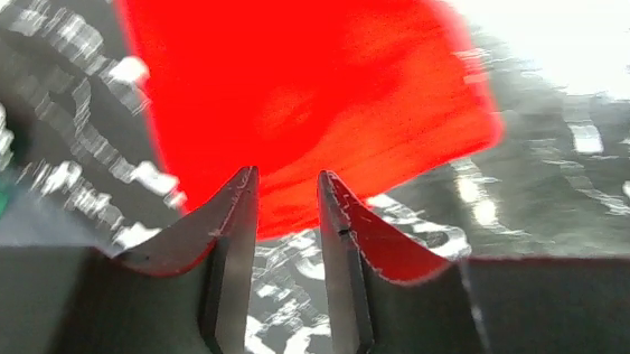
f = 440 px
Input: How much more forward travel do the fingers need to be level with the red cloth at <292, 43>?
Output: 120 mm
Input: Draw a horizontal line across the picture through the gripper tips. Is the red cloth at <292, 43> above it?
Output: yes
